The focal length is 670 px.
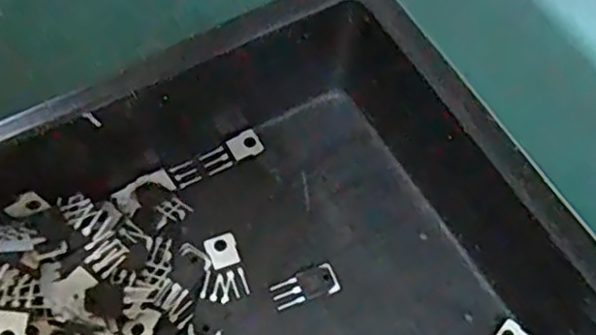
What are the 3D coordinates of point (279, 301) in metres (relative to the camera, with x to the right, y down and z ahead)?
(-0.009, 0.068, 0.332)

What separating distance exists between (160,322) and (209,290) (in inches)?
1.14

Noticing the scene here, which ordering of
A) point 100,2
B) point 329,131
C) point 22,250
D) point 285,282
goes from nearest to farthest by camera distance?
point 22,250 < point 285,282 < point 329,131 < point 100,2

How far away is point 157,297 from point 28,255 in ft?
0.205

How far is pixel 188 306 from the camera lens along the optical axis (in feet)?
1.061

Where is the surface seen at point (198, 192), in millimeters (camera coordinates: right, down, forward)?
(-54, 13, 356)

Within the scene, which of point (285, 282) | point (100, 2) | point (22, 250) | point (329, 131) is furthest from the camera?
point (100, 2)

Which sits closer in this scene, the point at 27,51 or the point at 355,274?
the point at 355,274

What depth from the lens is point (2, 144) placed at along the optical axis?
292 millimetres

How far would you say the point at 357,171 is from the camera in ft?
1.210

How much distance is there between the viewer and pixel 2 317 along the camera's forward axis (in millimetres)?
291

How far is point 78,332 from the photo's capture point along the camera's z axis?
11.76 inches

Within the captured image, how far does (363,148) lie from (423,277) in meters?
0.080

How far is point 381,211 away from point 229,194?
8.2 centimetres

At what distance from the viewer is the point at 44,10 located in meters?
0.488

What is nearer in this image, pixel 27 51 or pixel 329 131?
pixel 329 131

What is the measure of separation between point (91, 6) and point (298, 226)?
0.260 m

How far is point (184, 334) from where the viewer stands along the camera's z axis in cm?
31.8

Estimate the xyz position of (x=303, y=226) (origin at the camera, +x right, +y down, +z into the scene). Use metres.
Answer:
(0.003, 0.031, 0.352)

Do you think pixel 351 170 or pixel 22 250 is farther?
pixel 351 170

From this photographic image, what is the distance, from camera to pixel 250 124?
377 mm

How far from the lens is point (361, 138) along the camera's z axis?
0.378m
